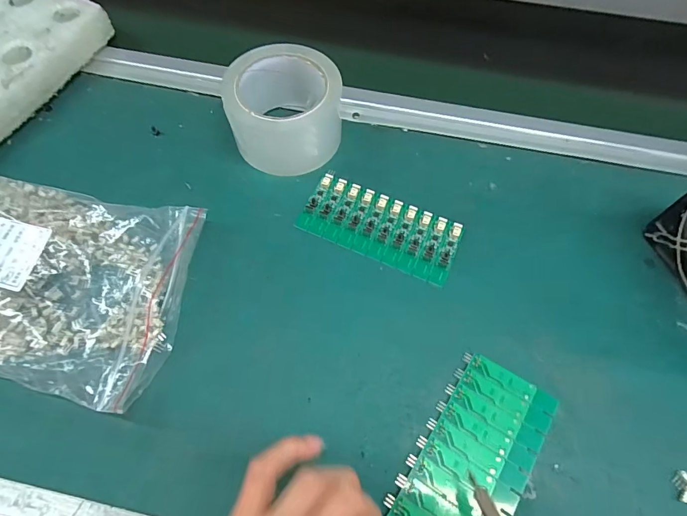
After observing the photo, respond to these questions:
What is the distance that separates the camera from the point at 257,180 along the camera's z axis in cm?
38.0

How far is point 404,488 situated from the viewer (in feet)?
0.84

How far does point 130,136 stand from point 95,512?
32.1 centimetres

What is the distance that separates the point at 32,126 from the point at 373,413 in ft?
1.43

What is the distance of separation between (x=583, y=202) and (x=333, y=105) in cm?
24.7

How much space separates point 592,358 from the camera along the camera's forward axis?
0.31 m

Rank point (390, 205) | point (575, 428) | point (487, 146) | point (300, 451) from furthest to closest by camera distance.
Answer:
point (487, 146)
point (390, 205)
point (575, 428)
point (300, 451)

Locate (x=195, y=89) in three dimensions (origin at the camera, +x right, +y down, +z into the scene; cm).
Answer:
(-16.2, -18.3, 43.4)

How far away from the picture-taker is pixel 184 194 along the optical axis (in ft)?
1.20

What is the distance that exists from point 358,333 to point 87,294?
0.690 feet

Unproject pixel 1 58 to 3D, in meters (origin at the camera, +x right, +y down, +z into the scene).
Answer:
(-0.347, -0.202, 0.403)

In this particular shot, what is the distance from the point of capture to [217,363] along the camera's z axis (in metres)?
0.29

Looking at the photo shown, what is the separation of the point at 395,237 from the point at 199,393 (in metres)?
0.20

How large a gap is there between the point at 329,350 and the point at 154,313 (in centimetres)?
13.8

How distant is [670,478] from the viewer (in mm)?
267

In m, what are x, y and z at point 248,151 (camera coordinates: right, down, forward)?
(-0.088, -0.098, 0.367)

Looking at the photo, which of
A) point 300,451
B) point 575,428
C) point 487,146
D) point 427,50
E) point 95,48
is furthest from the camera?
point 427,50

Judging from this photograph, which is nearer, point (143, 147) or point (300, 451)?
point (300, 451)

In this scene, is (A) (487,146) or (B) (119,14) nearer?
(A) (487,146)

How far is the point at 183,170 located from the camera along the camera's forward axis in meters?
0.38

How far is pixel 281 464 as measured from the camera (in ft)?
0.70

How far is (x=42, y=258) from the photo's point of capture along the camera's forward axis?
297mm

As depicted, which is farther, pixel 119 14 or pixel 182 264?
pixel 119 14
